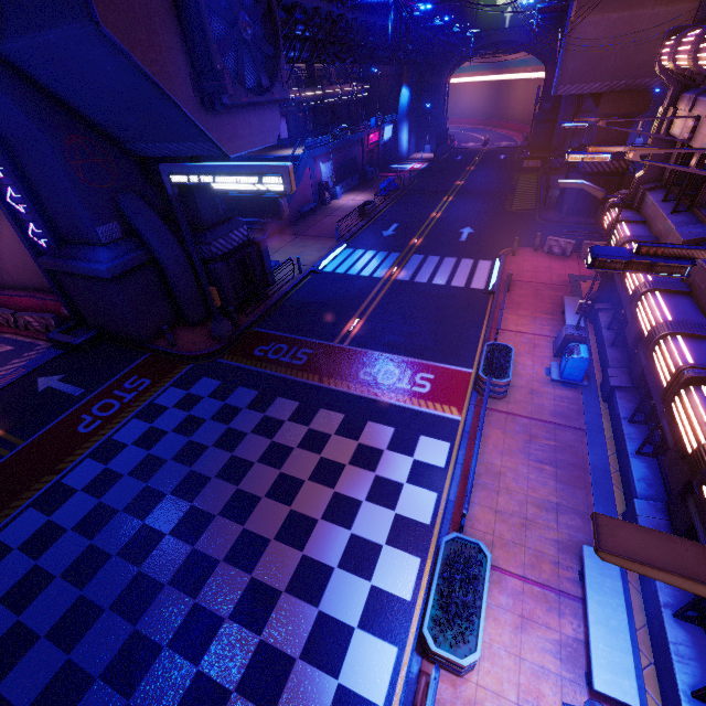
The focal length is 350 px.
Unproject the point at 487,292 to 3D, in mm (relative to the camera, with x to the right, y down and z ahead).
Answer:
(6977, -3129, 18375)

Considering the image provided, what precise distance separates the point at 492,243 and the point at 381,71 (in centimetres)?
4063

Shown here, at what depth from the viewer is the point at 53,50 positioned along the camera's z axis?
9.95m

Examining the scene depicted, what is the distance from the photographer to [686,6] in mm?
17219

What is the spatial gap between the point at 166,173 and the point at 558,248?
20492 millimetres

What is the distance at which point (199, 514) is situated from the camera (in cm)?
982

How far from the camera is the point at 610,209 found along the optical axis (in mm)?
12922

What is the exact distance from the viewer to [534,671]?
6629 mm

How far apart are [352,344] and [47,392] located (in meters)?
12.8

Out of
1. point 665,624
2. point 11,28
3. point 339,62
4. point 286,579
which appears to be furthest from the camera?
point 339,62

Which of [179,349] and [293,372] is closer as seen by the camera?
[293,372]

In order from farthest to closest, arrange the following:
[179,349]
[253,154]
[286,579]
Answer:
[253,154] > [179,349] > [286,579]

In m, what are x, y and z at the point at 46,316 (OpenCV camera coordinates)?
(-15.47, -1.87, 17.84)

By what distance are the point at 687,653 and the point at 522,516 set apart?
3367mm

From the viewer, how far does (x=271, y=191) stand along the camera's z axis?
11.3 m

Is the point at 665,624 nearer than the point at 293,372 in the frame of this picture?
Yes

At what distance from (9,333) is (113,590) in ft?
57.4

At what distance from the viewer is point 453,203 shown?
1248 inches

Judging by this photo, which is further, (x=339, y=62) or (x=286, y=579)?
(x=339, y=62)

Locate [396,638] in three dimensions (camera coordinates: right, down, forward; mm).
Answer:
(905, 5920, 7328)

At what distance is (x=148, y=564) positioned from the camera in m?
8.87

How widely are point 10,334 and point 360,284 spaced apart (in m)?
18.9

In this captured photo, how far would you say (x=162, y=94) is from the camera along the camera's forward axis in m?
10.7
